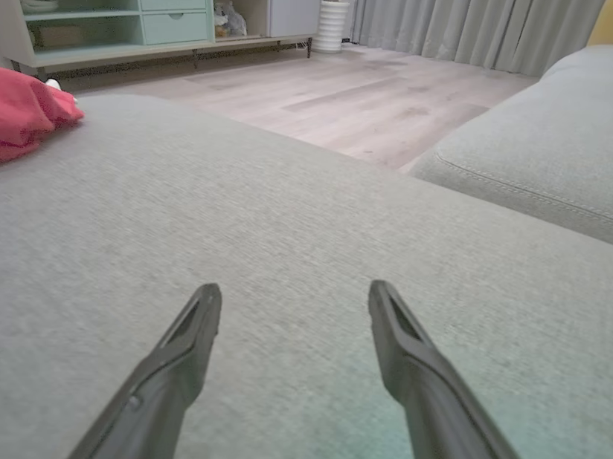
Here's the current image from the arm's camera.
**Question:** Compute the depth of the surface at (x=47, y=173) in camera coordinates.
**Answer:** I'd say 9.8 in.

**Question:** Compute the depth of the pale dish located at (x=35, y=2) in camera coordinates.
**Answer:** I'd say 63.2 in.

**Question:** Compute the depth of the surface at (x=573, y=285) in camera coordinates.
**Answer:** I'd say 7.3 in.

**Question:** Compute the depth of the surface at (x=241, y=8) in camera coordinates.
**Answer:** I'd say 101.0 in.

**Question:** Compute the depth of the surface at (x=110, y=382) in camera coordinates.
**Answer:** I'd say 4.6 in.

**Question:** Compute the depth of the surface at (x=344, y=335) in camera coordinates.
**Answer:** I'd say 5.6 in.

